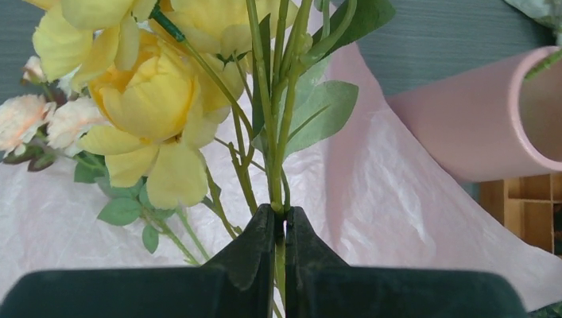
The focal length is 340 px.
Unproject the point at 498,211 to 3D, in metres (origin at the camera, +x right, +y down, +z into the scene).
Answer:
(0.321, 0.078, 0.497)

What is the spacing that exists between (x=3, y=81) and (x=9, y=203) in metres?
0.14

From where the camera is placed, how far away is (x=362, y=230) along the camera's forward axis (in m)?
0.40

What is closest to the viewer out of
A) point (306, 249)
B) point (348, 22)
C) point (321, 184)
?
point (306, 249)

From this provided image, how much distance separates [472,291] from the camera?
0.03 metres

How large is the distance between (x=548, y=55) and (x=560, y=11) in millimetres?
416

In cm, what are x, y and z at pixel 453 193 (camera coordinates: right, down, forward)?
(15.1, 3.0, 29.8)

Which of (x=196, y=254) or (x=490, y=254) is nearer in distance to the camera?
(x=490, y=254)

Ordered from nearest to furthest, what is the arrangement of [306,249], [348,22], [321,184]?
1. [306,249]
2. [348,22]
3. [321,184]

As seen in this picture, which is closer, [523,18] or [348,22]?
[348,22]

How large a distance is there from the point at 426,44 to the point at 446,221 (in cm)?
33.1

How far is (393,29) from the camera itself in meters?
0.53

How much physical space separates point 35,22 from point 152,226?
0.28 m

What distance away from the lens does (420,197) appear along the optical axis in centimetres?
33.8

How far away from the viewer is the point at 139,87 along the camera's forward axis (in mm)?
116

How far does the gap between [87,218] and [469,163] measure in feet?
1.33

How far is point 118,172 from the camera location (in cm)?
13.8

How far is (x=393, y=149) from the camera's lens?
34.3 cm

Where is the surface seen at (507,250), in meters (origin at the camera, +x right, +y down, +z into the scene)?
(0.190, 0.077, 0.281)

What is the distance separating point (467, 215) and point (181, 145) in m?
0.27

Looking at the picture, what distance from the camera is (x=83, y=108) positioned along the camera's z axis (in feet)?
1.20

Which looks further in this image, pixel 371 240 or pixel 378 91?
pixel 371 240

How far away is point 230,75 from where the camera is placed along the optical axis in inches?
5.07
